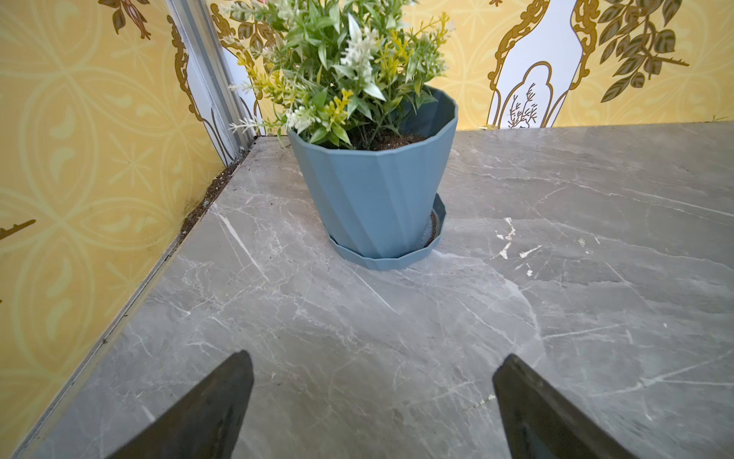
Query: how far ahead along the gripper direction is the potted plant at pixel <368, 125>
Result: 136 millimeters
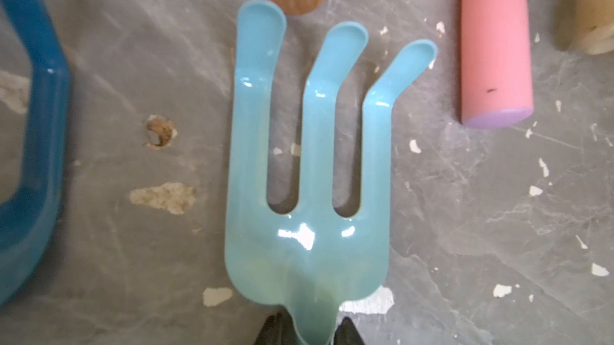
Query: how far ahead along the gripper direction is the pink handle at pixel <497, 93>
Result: 45 millimeters
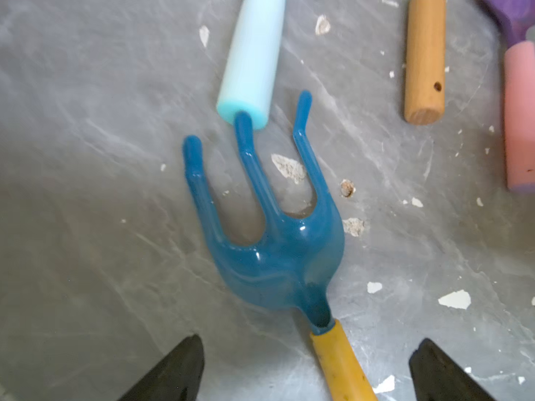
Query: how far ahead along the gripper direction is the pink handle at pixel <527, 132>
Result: 115 millimeters
